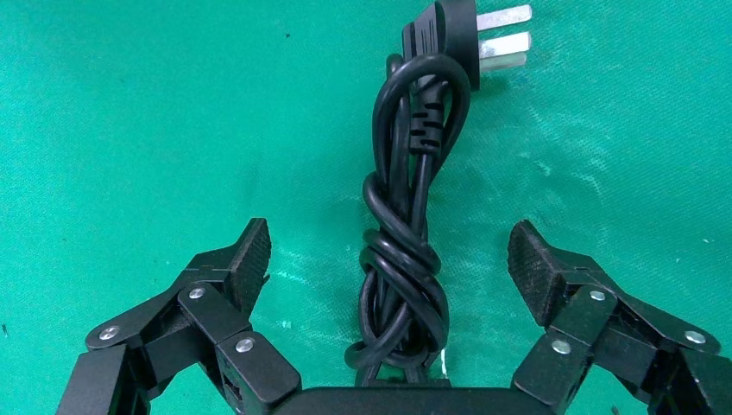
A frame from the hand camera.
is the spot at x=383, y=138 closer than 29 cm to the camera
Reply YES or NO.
YES
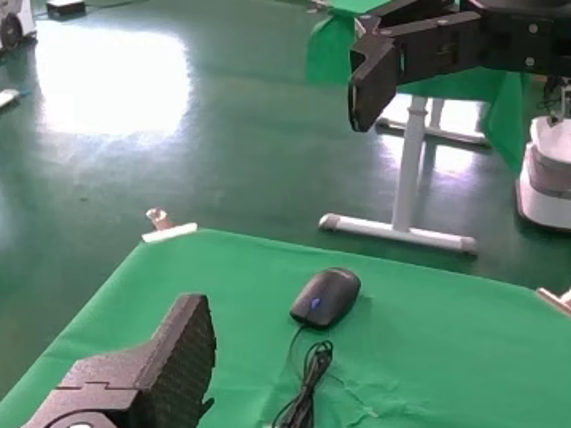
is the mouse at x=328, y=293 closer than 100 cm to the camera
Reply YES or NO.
YES
